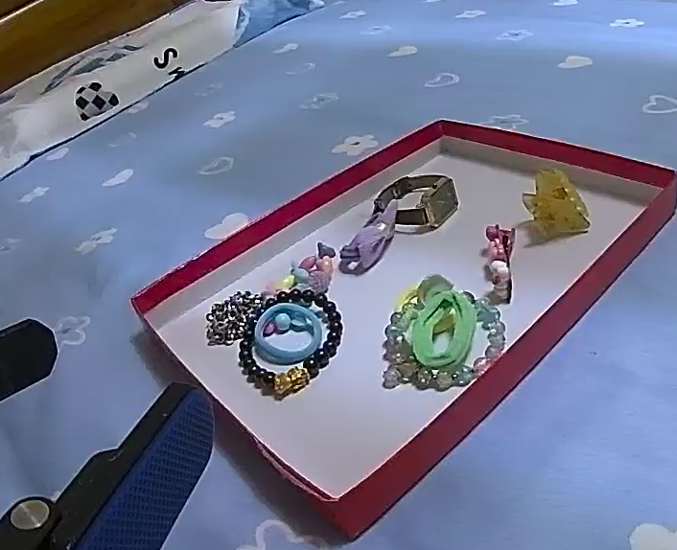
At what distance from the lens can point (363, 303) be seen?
344 millimetres

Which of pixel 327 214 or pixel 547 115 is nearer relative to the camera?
pixel 327 214

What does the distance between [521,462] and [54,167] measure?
74.6 cm

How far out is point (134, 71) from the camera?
3.058ft

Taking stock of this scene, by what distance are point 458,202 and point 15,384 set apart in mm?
317

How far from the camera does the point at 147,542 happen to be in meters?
0.089

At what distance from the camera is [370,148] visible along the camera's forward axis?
524 millimetres

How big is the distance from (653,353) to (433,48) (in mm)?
567

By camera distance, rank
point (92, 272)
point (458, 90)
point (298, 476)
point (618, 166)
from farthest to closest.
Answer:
point (458, 90) > point (92, 272) > point (618, 166) > point (298, 476)

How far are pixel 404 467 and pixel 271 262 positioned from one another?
0.703ft

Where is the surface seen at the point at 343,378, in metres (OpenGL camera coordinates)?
(0.002, -0.052, -0.297)

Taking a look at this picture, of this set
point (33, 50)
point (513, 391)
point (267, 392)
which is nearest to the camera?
point (513, 391)

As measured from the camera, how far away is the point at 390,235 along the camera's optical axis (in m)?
0.385

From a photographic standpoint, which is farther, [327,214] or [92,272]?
[92,272]

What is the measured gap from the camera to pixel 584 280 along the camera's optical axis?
0.272 metres

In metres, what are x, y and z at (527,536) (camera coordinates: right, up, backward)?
(0.066, -0.099, -0.196)

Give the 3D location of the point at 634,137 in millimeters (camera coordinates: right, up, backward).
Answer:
(229, 106, -410)

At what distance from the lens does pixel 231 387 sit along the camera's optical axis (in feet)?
1.025

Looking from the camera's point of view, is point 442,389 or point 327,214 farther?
point 327,214

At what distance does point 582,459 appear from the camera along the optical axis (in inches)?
8.54

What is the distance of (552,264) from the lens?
0.325 meters

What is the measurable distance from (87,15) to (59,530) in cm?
137.0

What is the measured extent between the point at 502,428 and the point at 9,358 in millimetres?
194
